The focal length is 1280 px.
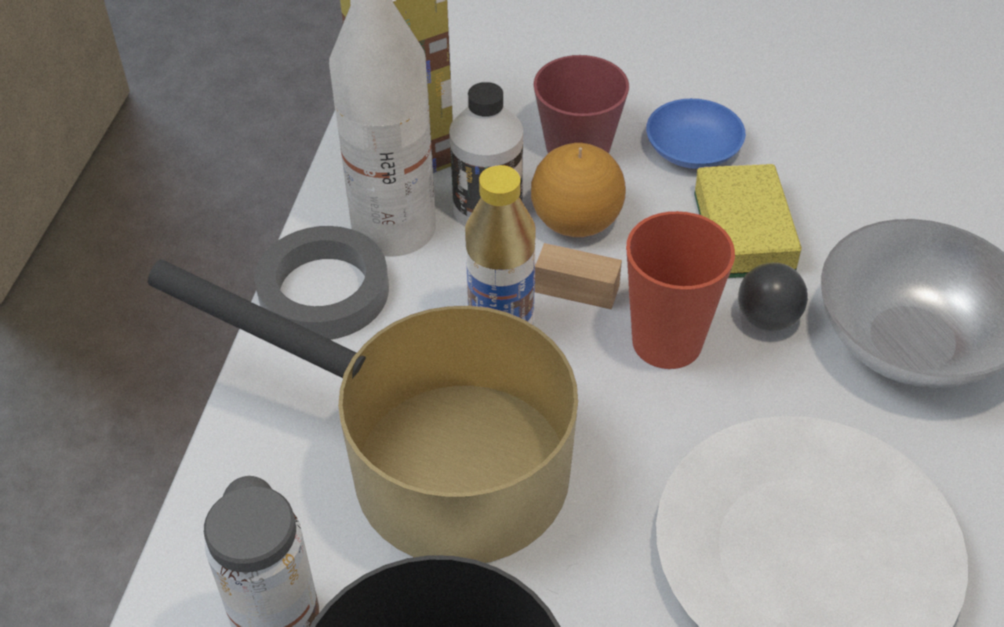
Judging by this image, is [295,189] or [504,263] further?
[295,189]

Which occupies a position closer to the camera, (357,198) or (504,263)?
(504,263)

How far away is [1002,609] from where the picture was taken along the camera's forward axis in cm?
90.0

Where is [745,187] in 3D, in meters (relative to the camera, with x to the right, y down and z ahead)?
(0.216, -0.112, 1.136)

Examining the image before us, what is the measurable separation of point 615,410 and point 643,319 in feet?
0.25

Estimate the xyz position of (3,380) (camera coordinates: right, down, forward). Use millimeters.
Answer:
(-813, 109, 2089)

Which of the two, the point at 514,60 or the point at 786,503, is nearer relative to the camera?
the point at 786,503

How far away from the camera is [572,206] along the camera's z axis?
109.0 centimetres

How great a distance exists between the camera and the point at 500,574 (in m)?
0.81

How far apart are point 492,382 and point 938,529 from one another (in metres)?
0.35

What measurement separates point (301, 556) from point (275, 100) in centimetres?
185.2

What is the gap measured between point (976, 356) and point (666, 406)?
0.842 ft

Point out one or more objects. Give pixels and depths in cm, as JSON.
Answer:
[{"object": "bowl", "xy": [918, 302], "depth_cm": 108.3}, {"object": "cup", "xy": [677, 261], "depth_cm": 103.6}]

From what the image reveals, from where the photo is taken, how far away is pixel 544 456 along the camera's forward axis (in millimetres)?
982

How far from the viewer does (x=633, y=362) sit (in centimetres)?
104.8

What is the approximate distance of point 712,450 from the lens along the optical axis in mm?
968

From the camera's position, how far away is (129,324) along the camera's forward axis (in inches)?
85.30

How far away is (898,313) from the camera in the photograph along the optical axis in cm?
107.6
